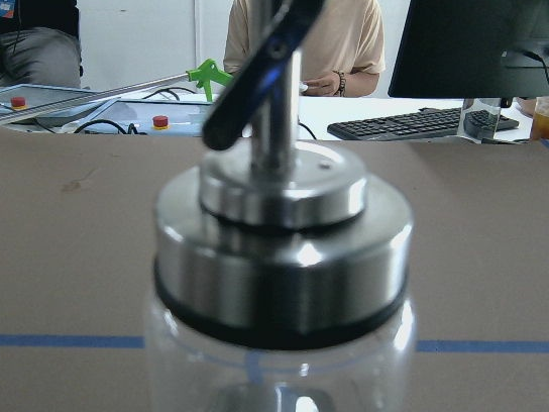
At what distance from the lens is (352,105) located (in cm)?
123.4

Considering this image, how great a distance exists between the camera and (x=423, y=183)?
0.533 metres

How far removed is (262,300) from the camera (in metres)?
0.077

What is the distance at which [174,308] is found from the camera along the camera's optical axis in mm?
86

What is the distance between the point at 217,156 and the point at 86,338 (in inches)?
9.43

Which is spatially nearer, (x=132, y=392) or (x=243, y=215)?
(x=243, y=215)

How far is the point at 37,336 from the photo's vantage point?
28.4cm

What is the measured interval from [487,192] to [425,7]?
319 millimetres

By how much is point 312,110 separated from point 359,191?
1118 millimetres

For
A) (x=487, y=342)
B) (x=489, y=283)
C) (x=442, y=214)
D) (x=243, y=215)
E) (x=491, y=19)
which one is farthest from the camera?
(x=491, y=19)

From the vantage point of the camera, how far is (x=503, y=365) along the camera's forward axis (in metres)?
0.284

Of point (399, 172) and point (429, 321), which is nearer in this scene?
point (429, 321)

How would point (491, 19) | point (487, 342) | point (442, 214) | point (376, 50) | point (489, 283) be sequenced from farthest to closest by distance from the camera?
point (376, 50), point (491, 19), point (442, 214), point (489, 283), point (487, 342)

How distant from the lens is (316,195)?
0.263 ft

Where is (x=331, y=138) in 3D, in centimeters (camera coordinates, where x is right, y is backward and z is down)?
(11.8, -98.0, -14.0)

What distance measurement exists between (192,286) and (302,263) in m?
0.020

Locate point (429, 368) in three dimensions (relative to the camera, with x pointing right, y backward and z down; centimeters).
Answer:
(9.2, -27.9, 9.7)

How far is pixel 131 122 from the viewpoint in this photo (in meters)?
0.921

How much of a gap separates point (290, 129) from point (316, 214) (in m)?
0.017

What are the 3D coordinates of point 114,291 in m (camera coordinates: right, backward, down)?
(-0.114, -0.329, 0.061)

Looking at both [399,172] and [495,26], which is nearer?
[399,172]

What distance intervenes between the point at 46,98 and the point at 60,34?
23.55 inches

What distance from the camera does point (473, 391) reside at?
0.265m
